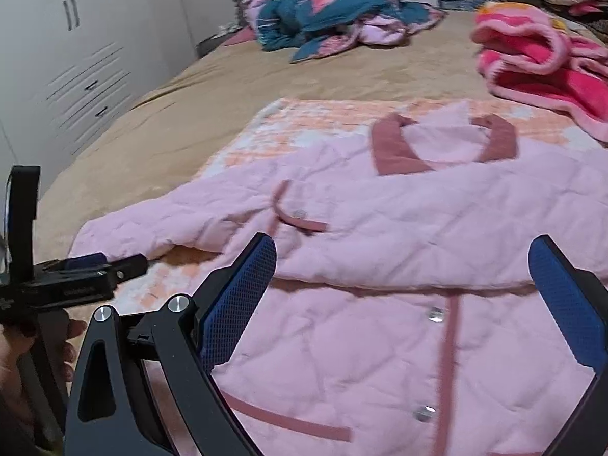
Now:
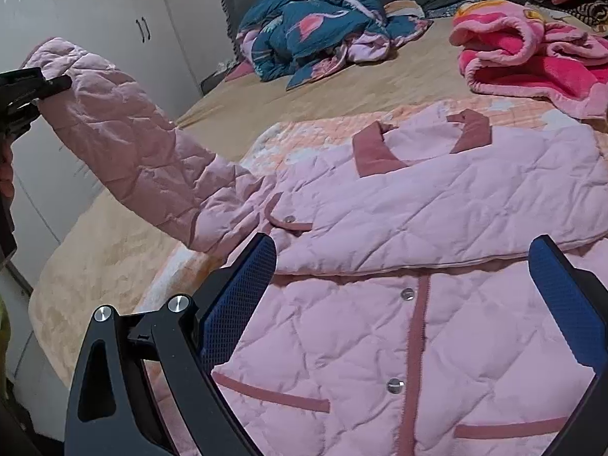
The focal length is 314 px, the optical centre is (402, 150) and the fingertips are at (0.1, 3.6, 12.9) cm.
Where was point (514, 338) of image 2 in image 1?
[546, 367]
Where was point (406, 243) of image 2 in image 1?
[438, 260]
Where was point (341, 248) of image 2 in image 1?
[364, 258]
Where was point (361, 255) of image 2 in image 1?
[388, 269]
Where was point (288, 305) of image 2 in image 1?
[298, 316]
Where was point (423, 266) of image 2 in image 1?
[456, 286]
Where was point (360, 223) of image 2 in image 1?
[384, 231]
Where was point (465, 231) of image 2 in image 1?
[500, 252]
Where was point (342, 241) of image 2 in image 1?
[365, 250]
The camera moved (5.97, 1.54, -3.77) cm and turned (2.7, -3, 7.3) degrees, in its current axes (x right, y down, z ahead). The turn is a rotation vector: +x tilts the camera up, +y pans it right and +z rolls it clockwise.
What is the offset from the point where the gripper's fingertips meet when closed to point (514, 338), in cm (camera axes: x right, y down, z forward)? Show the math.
In image 1: (546, 367)
Lens distortion: too large to triangulate
Depth by eye ≈ 22.1 cm
Right of the camera ≈ 9.6 cm
Down from the camera ≈ 16.1 cm
Offset = (right, down, depth) - fingertips = (9.6, 16.1, 22.1) - (0.1, 3.6, 12.9) = (9.5, 12.5, 9.2) cm
If I closed now, would that point be between the fingertips? no
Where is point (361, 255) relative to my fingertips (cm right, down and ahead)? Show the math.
In image 1: (388, 269)
Lens distortion: small
With the camera's turn undone = (388, 269) rotated by (-2.7, 3, -7.3) degrees = (421, 286)
Parallax in x = 421 - 361 = 60 px
Pixels from centre = 421 - 402 = 19 px
Depth = (focal length · move right - pixels from centre · move ahead) / parallax = (314 · 5.97 - 19 · (-3.77)) / 60 = (1874.58 - (-71.63)) / 60 = 1946.21 / 60 = 32.4 cm
Right of the camera ≈ -4.4 cm
Down from the camera ≈ 11.3 cm
Offset = (right, down, depth) - fingertips = (-4.4, 11.3, 32.4) - (0.1, 3.6, 12.9) = (-4.5, 7.7, 19.5) cm
If I closed now, would that point be between the fingertips? no
